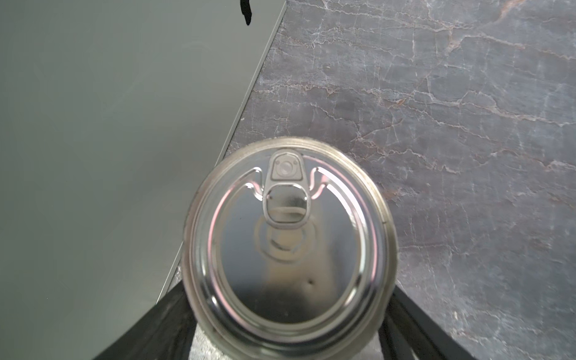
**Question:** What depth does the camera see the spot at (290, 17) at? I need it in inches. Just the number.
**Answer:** 8.6

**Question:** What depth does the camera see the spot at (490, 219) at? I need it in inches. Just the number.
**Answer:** 7.4

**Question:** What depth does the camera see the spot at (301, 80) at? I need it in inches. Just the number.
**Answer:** 8.3

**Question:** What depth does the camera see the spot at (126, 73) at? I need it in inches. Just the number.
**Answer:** 3.3

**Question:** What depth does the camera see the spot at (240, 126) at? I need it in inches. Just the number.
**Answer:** 8.2

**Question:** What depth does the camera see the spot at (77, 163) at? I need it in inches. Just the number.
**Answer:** 3.1

